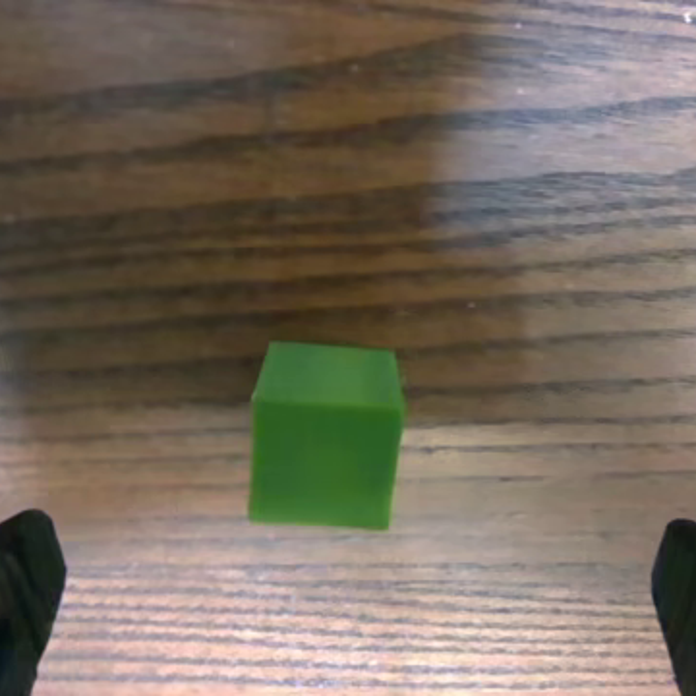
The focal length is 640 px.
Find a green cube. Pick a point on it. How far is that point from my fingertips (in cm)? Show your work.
Where the fingertips would meet: at (356, 549), depth ≈ 9.9 cm
Green cube: at (329, 403), depth ≈ 10.7 cm
Ahead = object depth - fingertip depth = 10.7 - 9.9 = 0.8 cm
Right of the fingertips ≈ -0.5 cm
Down from the fingertips ≈ -2.2 cm
Straight-line distance = √(ahead² + right² + down²) = √(0.8² + (-0.5)² + (-2.2)²) = 2.4 cm
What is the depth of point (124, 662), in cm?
15.9
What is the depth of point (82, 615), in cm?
15.4
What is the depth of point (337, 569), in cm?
15.1
